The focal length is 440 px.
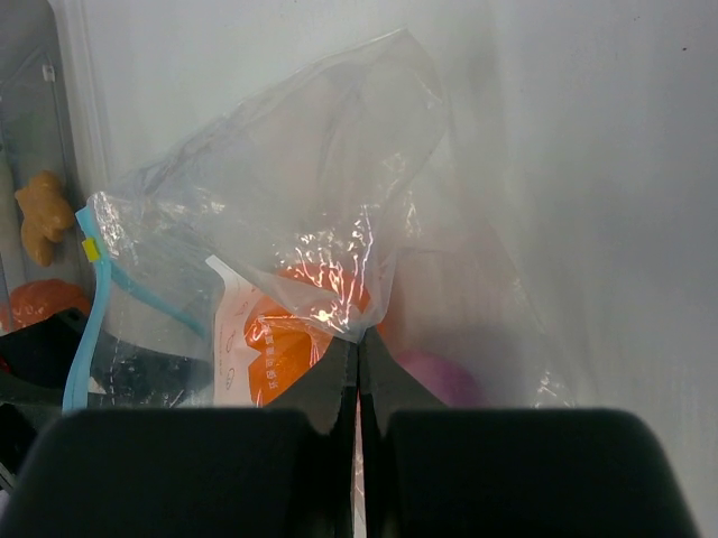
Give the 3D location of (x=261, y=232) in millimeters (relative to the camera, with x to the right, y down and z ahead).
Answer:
(-52, -21, 227)

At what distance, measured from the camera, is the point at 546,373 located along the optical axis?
0.187 metres

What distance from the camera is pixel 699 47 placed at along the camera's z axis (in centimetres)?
14.5

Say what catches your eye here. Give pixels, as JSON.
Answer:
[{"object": "purple onion", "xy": [439, 376]}]

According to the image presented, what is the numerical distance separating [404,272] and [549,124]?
0.302 ft

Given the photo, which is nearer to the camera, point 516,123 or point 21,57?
point 516,123

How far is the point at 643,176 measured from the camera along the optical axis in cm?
15.9

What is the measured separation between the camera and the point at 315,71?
0.242 m

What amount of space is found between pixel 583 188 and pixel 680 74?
47 mm

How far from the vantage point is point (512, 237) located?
0.190 metres

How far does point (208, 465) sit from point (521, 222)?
0.178m

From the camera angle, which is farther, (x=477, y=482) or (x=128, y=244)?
(x=128, y=244)

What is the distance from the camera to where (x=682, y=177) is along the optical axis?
0.498 ft

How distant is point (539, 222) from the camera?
0.182 meters

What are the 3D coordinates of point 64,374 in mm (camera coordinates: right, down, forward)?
(-200, 68, 291)

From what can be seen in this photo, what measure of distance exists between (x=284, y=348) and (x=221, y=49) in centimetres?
22.5

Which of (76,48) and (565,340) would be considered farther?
(76,48)

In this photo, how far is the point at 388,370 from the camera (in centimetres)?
9.9
